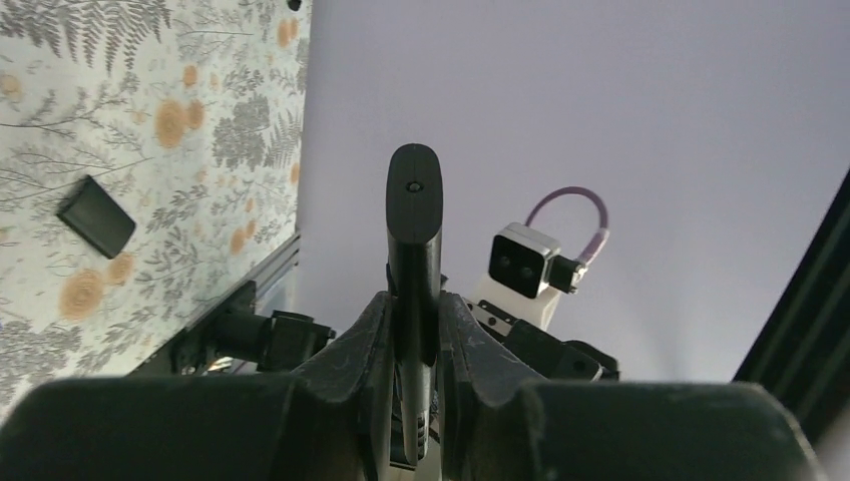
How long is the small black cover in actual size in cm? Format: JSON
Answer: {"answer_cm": 5.8}
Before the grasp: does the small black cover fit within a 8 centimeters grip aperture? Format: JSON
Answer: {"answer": true}
